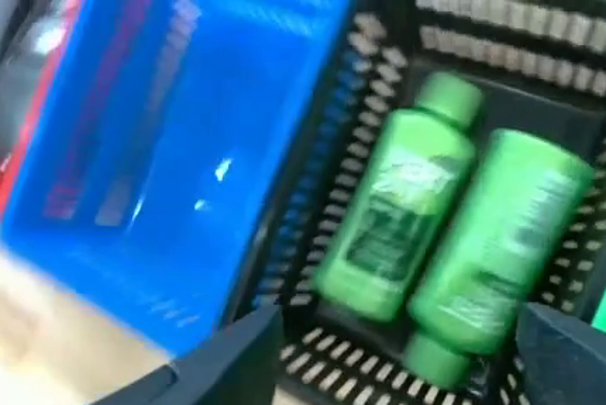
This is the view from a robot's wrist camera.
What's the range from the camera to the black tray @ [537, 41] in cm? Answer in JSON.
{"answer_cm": 15.8}

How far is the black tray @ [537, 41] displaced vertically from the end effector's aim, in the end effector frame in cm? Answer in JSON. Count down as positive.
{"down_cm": -6.9}

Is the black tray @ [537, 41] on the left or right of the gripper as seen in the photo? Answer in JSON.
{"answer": "right"}

